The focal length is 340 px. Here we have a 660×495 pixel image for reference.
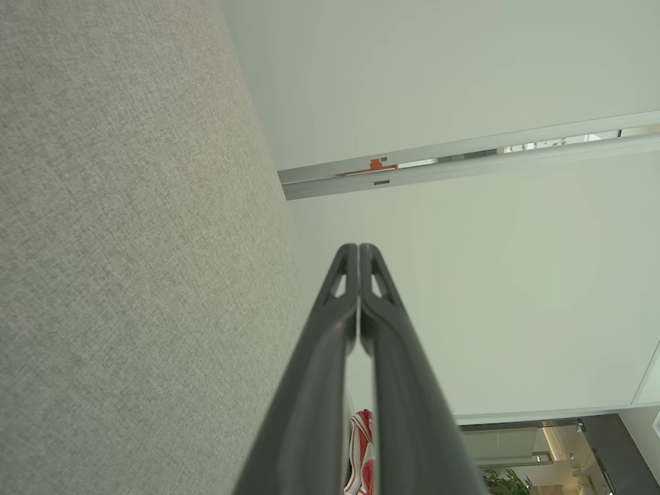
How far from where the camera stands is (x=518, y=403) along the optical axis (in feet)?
3.69

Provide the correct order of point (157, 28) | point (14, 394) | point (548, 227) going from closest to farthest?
point (14, 394), point (157, 28), point (548, 227)

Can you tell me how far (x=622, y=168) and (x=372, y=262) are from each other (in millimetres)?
847

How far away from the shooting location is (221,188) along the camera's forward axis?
287 mm

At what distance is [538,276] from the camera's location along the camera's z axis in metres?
0.83

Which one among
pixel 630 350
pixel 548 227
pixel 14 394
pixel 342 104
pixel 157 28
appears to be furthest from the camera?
pixel 630 350

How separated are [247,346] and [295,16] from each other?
58.5 centimetres

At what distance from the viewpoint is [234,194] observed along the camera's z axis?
306mm

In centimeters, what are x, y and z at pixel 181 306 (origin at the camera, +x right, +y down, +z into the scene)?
(-9.7, 3.8, 22.5)

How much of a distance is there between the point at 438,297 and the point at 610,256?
42.6 cm

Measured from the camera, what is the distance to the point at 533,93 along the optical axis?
0.60 meters

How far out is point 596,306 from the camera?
2.825 ft

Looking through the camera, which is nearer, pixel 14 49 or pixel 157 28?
pixel 14 49

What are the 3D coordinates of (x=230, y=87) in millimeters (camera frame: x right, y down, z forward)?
(-98, -160, 331)

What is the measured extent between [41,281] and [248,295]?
17.4 centimetres

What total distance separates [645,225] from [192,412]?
969mm

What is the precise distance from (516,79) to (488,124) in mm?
92

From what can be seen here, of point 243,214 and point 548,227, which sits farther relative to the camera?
point 548,227

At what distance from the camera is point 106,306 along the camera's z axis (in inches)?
6.89

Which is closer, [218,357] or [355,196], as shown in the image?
[218,357]

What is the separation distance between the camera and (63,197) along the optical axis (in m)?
0.16

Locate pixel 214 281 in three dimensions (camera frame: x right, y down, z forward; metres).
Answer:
(-0.088, 0.026, 0.262)

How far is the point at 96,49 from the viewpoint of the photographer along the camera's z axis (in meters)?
0.18
